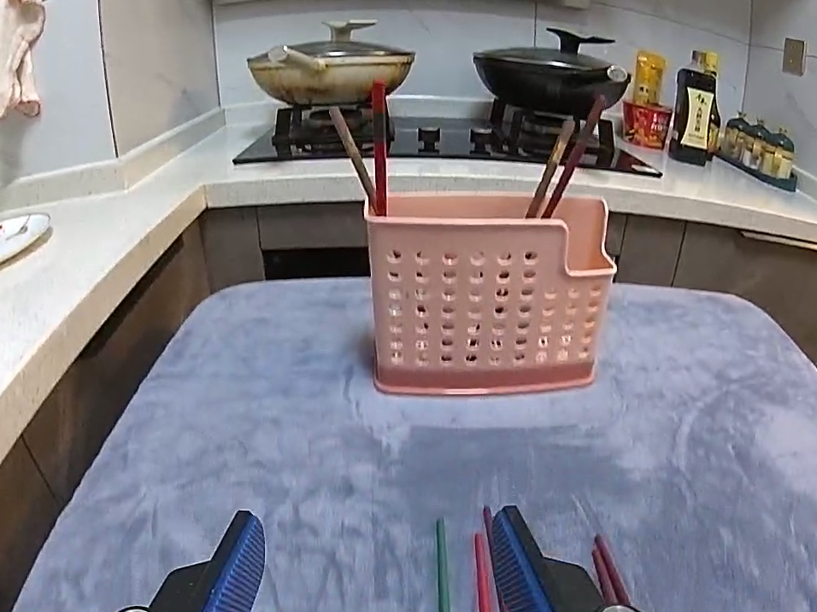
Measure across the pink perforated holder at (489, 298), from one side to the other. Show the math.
Physical size ~ 15.7 cm
Edges: (490, 194), (490, 393)
Size in pixels = 393 - 194 = 199 px
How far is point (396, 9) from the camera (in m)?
1.025
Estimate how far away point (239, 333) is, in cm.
50.2
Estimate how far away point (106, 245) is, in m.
0.540
